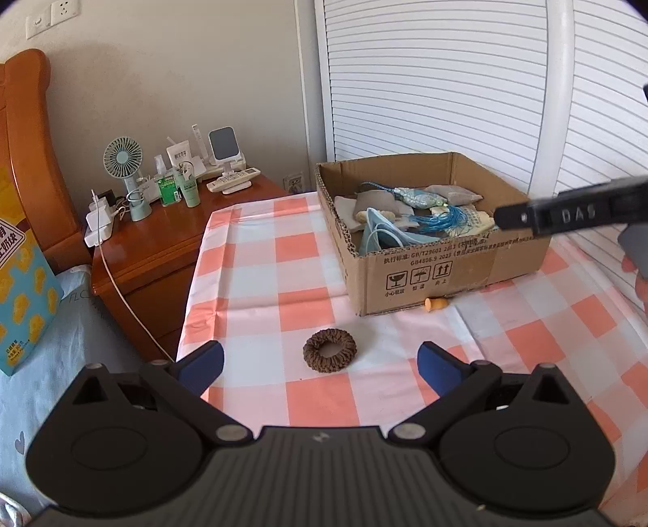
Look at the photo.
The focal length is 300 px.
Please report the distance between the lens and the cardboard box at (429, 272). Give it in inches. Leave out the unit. 10.7
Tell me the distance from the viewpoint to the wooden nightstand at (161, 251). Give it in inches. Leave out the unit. 20.7
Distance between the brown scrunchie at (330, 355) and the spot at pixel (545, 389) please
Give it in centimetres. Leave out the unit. 20.5
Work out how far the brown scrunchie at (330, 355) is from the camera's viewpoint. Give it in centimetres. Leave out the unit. 26.3
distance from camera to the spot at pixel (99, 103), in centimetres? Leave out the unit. 57.6
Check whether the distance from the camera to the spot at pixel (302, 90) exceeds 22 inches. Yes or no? yes
